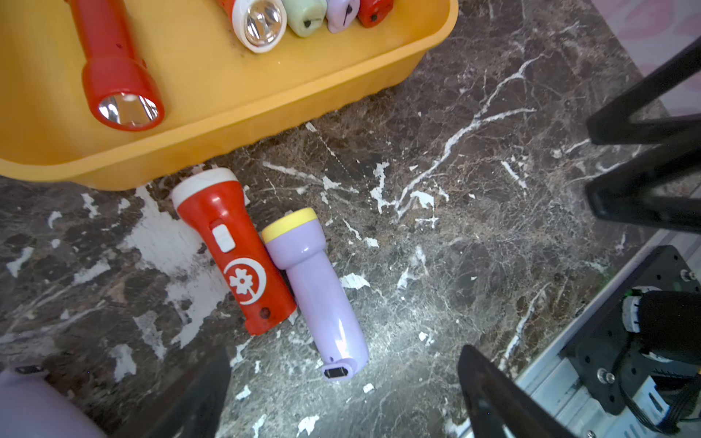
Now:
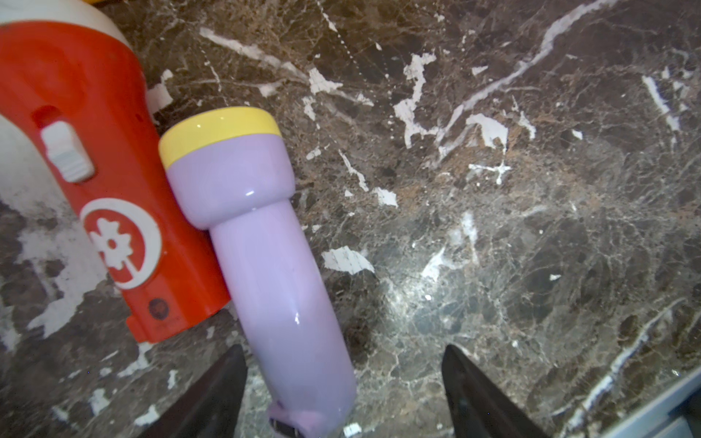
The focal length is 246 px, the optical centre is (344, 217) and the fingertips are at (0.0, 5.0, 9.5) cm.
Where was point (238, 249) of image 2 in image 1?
[303, 278]
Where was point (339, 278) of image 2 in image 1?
[350, 292]
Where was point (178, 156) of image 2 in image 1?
[276, 236]
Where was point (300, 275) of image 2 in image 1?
[334, 290]
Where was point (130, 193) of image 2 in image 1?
[251, 255]
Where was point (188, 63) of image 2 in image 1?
[257, 181]
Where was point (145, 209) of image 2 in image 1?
[258, 262]
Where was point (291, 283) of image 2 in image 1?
[330, 294]
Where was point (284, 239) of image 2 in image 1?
[324, 271]
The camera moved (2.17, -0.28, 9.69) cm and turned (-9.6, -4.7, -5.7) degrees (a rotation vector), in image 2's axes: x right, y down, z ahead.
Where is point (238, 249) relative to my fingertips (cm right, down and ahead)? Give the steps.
Same point in image 1: (303, 278)
Lens distortion: small
With the camera's turn undone = (303, 278) rotated by (9.6, 4.7, 5.7) degrees = (321, 232)
Disparity in x = 321 - 238 = 83 px
Pixels from centre = 321 - 344 = -23 px
Depth = (focal length * move right - pixels from centre * move ahead) / disparity = (246 * 2.17 - (-23) * 9.69) / 83 = (533.82 - (-222.87)) / 83 = 756.69 / 83 = 9.1 cm
Right of the camera = (x - centre x) * depth / focal length = (238 - 344) * 9.1 / 246 = -3.9 cm
Down from the camera = (y - centre y) * depth / focal length = (249 - 217) * 9.1 / 246 = 1.2 cm
From the fingertips = (right, down, depth) - fingertips = (-3.9, 1.2, 9.1) - (0.0, 5.0, 9.5) = (-3.9, -3.8, -0.4) cm
If I closed now, would that point be between the fingertips? no
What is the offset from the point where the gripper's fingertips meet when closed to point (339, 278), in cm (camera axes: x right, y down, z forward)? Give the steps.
Same point in image 1: (350, 292)
Lens distortion: small, but non-square pixels can throw off triangulation
Estimated depth ~ 12.7 cm
Right of the camera ~ -0.3 cm
Down from the camera ~ 3.0 cm
From the fingertips = (right, down, depth) - fingertips = (-0.3, 3.0, 12.7) - (0.0, 5.0, 9.5) = (-0.3, -2.0, 3.2) cm
If I closed now, would that point be between the fingertips? no
